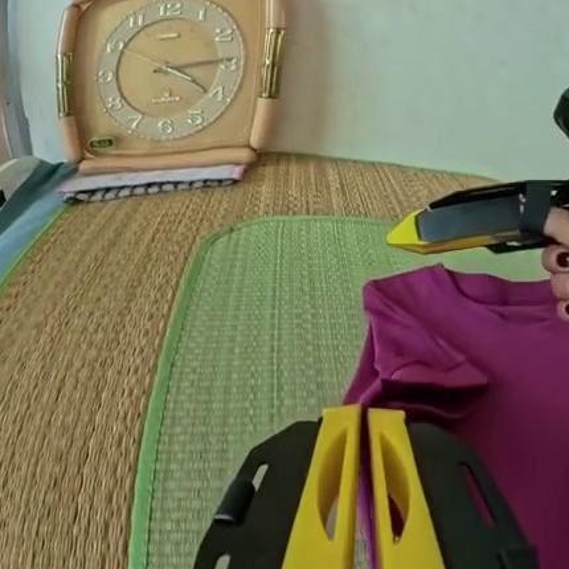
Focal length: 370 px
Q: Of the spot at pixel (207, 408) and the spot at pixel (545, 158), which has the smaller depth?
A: The spot at pixel (207, 408).
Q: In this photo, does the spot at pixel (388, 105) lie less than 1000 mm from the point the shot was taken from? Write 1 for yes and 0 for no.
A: 1
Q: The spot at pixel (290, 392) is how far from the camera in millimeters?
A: Roughly 365 mm.
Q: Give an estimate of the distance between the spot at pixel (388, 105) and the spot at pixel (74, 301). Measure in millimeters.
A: Roughly 746 mm.
